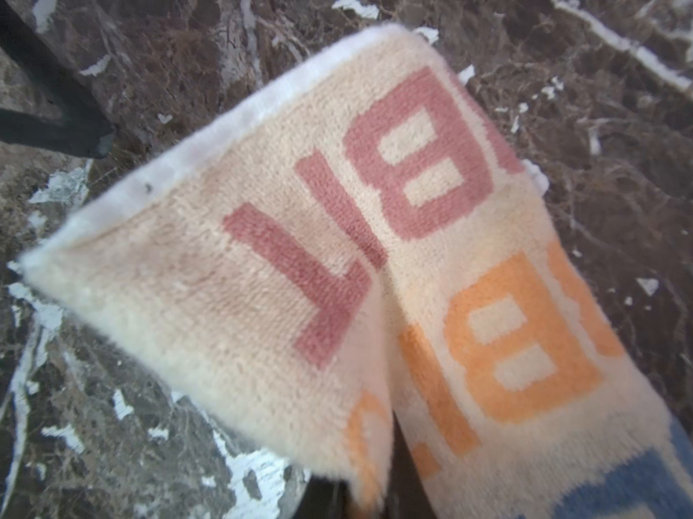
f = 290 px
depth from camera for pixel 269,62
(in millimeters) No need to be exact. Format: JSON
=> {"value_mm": 134}
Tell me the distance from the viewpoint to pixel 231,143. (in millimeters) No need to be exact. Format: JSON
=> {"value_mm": 79}
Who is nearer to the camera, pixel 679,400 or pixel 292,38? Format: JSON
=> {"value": "pixel 679,400"}
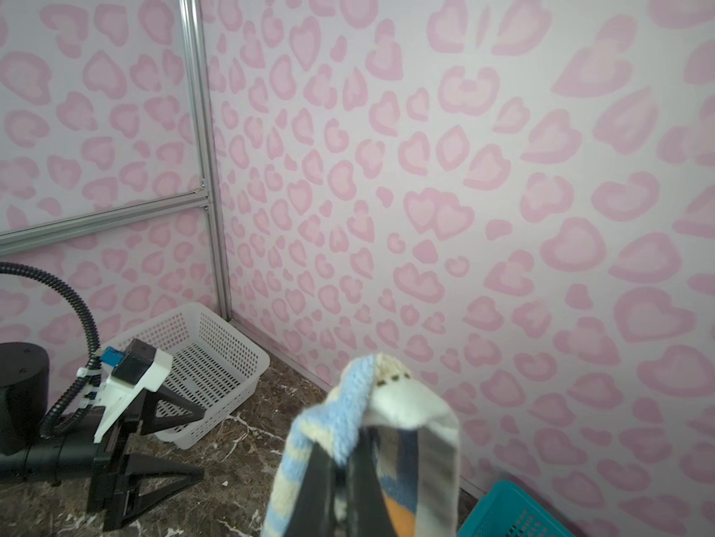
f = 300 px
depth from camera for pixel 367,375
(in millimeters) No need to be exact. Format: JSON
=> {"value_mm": 88}
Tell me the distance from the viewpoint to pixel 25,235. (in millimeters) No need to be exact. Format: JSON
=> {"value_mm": 501}
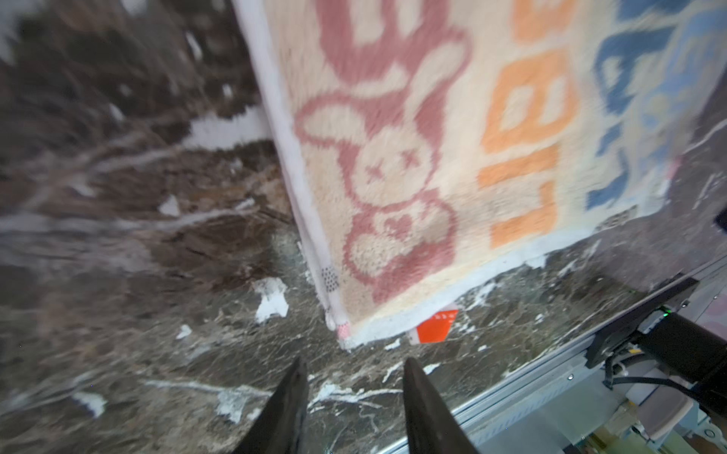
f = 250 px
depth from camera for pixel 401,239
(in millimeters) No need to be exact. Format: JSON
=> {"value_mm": 110}
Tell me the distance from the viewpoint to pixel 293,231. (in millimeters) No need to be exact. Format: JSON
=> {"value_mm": 103}
